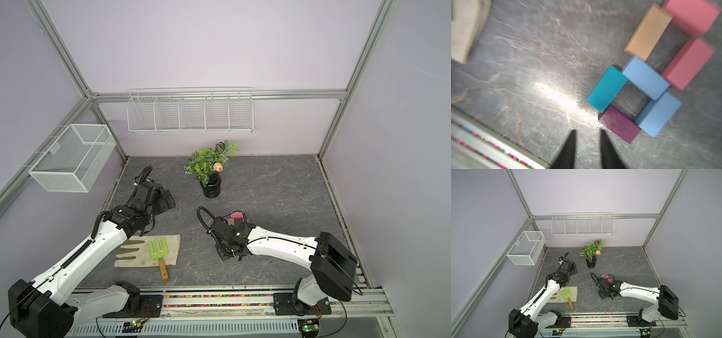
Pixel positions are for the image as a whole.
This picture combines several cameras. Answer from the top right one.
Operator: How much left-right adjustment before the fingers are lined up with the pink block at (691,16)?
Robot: 13.0 cm right.
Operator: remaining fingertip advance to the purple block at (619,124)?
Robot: Approximately 3.9 cm.
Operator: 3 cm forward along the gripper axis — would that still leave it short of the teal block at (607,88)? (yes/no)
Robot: Yes.
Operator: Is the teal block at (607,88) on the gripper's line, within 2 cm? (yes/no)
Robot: No.
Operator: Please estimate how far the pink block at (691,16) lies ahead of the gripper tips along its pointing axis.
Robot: Approximately 7.9 cm.
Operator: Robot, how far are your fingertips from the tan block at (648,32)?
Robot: Approximately 14.1 cm.
